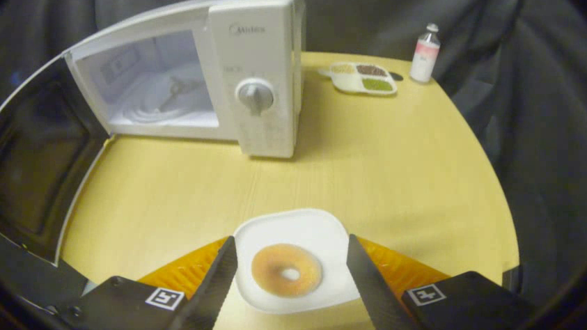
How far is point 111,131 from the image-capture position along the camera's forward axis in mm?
361

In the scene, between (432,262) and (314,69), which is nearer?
(432,262)

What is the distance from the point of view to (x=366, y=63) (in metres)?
0.552

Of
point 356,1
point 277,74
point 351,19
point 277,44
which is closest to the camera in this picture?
point 277,44

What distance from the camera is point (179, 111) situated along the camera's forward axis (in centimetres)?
35.9

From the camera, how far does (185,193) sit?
30.7 cm

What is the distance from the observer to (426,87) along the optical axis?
489 millimetres

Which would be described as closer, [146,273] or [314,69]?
[146,273]

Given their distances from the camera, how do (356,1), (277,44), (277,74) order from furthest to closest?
1. (356,1)
2. (277,74)
3. (277,44)

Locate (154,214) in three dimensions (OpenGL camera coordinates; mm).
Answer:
(-206, -87, -280)

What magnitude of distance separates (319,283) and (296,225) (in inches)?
3.45

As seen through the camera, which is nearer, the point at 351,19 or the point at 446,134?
the point at 446,134

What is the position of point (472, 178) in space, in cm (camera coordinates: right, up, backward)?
(31.3, -3.4, -29.7)

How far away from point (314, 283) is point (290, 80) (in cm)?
25.5

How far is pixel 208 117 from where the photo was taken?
0.351 metres

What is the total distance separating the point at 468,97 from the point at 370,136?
651 mm

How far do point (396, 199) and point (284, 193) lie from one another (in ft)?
0.524

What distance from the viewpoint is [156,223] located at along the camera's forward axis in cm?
27.1

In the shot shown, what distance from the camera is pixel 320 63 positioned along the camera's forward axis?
57.5 cm

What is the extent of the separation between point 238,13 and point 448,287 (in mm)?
267

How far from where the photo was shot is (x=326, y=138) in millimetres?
377

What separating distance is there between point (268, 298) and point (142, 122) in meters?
0.394

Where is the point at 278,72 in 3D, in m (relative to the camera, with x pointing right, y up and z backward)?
(-0.016, 0.110, -0.214)
